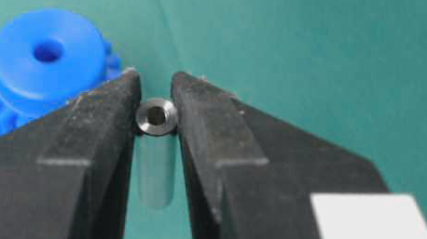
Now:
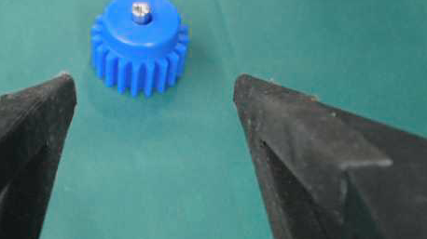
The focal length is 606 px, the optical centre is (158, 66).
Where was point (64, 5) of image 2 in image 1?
out of view
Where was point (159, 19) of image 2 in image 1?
[72, 51]
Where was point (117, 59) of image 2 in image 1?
[14, 116]
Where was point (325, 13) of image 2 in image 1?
[306, 9]
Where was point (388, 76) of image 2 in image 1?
[397, 93]
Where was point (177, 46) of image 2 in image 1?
hidden
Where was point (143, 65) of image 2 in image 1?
hidden
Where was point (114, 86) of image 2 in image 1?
hidden
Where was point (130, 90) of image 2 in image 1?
hidden
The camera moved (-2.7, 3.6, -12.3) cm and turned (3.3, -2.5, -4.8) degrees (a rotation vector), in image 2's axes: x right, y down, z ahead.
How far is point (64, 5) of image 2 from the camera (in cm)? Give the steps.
Same point in image 1: out of view, so can't triangulate
Depth ≈ 45.3 cm
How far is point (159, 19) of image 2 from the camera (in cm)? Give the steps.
Same point in image 1: (72, 51)
Lens distortion: small
With the camera's turn undone = (72, 51) rotated by (-3.3, 2.5, 4.8) degrees = (99, 80)
Parallax in y = 80 − 19 = 61 px
Pixels from centre = 80 − 66 = 14 px
Depth = (focal length × move down − pixels from centre × move ahead) ÷ parallax = (606 × 3.6 − 14 × (-12.3)) ÷ 61 = (2181.6 − (-172.2)) ÷ 61 = 2353.8 ÷ 61 = 38.6 cm
